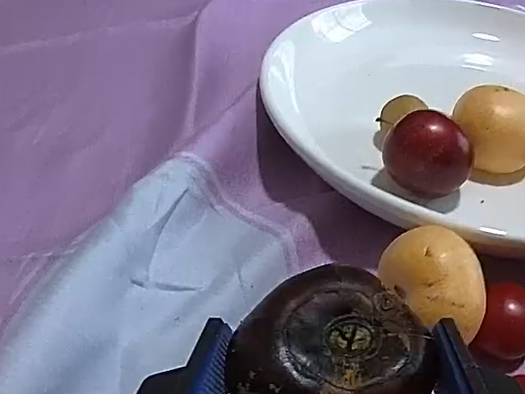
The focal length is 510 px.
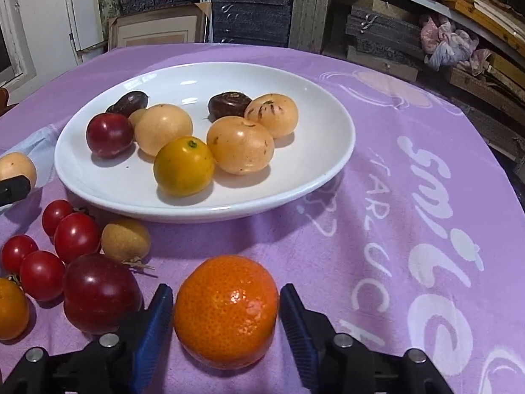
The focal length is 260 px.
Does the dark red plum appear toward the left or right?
left
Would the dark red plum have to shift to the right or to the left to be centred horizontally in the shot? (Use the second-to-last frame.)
left
